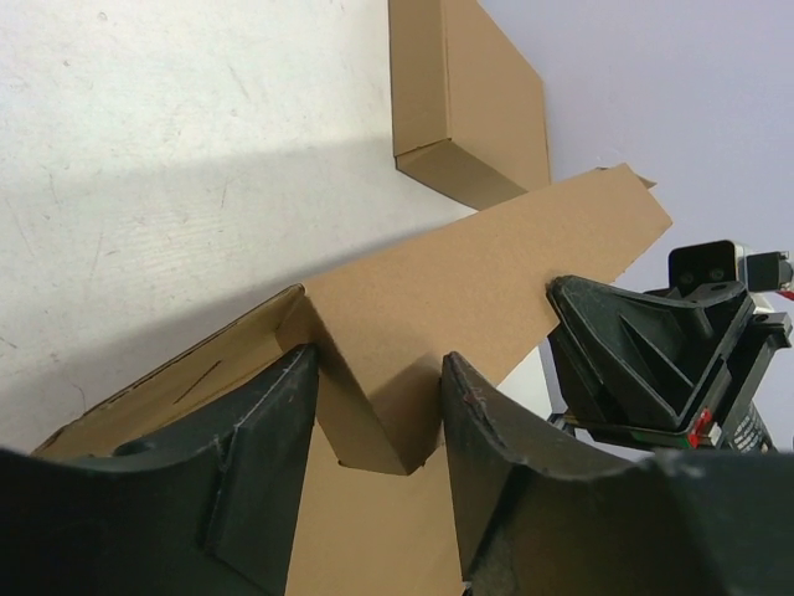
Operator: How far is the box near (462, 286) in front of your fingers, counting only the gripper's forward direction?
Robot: About 3.8 cm.
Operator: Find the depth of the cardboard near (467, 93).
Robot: About 46.5 cm.
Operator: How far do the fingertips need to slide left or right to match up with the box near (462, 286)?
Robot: Right: 2.9 cm.
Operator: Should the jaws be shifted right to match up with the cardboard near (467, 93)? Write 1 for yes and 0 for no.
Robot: 1
